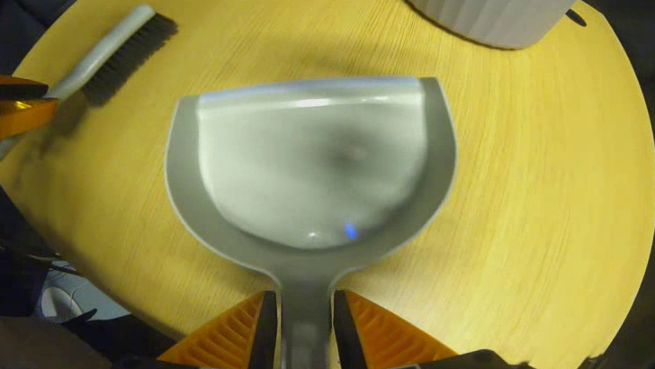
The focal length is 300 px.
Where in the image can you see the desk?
(533,184)

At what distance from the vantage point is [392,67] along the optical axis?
0.771 ft

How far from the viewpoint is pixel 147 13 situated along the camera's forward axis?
0.659 ft

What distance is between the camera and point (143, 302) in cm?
20.0

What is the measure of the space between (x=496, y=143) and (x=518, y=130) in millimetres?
34

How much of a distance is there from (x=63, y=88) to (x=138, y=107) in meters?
0.089

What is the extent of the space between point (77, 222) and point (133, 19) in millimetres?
250

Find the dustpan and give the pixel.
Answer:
[309, 157]

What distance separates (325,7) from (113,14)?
0.324 m

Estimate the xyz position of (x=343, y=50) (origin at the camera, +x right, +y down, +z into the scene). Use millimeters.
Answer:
(17, -140, 240)

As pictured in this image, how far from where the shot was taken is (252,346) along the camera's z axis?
0.310 ft

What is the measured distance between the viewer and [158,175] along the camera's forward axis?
222mm

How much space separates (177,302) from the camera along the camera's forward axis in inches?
7.90

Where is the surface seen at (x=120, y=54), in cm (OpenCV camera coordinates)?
(-21.3, -15.3, 21.1)

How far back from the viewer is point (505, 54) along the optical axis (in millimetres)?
236

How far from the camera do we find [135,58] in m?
0.229
